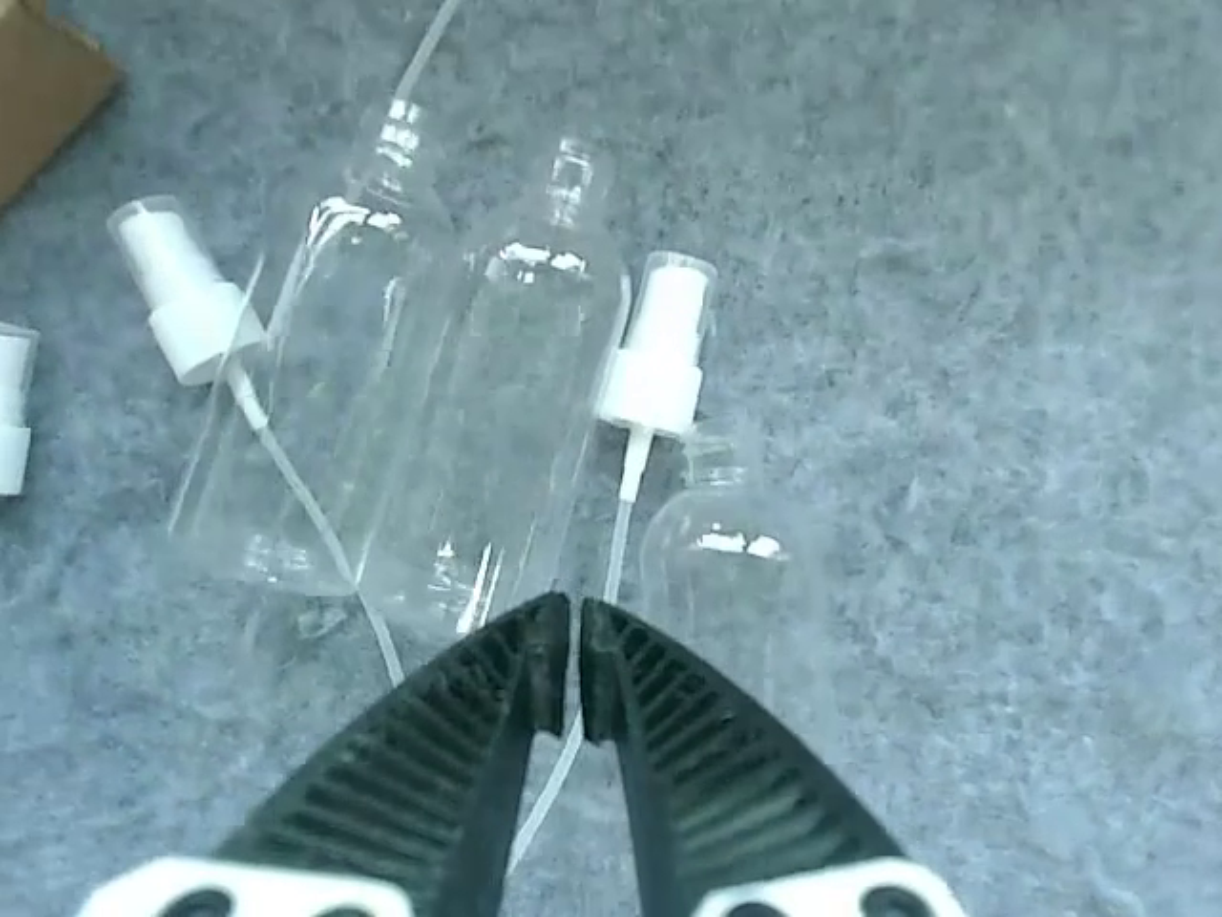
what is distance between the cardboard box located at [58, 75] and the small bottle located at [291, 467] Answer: I get 10.5 centimetres.
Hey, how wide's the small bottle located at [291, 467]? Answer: Close to 4.4 centimetres.
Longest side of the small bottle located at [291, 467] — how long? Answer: It's 12.8 centimetres long.
